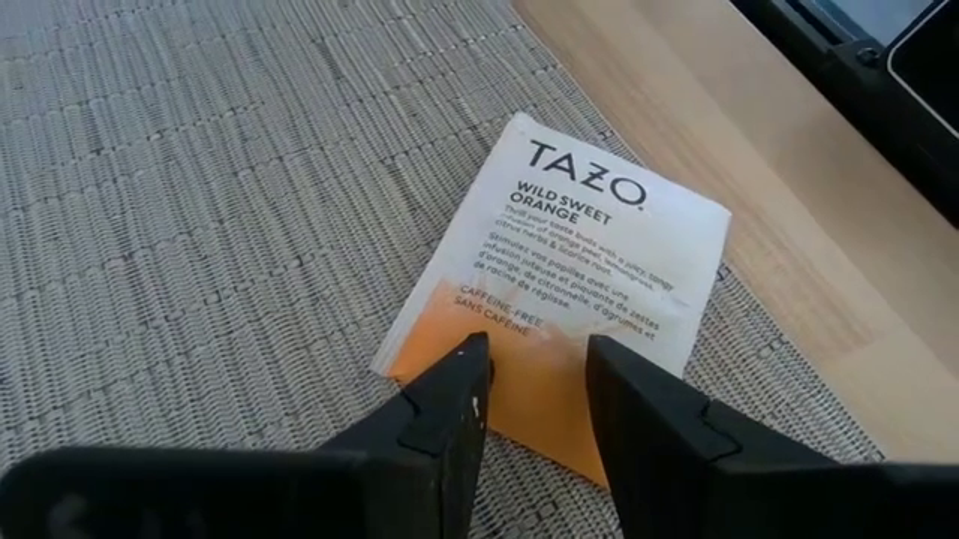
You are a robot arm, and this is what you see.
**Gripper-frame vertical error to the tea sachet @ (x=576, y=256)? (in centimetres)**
2.1cm up

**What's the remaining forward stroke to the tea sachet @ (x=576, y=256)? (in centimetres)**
0.9cm

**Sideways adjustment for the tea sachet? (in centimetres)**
1.1cm to the right

